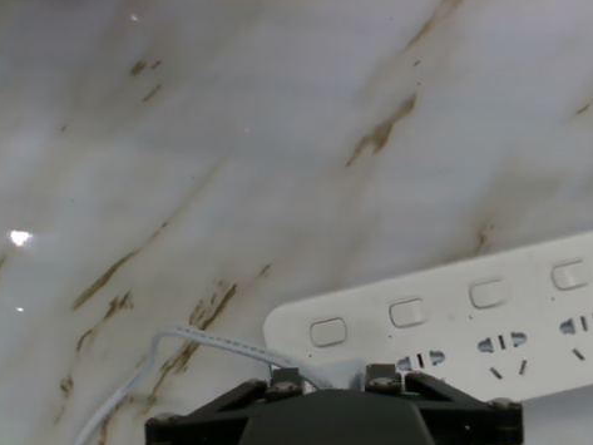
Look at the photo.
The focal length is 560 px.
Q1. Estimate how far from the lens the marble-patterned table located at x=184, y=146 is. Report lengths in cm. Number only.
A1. 33.4

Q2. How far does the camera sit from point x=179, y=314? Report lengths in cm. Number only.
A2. 32.9

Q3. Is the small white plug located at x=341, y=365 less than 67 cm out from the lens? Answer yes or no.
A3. Yes.

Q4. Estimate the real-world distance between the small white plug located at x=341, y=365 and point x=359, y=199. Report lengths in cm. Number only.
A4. 9.3

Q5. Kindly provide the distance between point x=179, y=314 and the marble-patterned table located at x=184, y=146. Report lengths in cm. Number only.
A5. 9.7

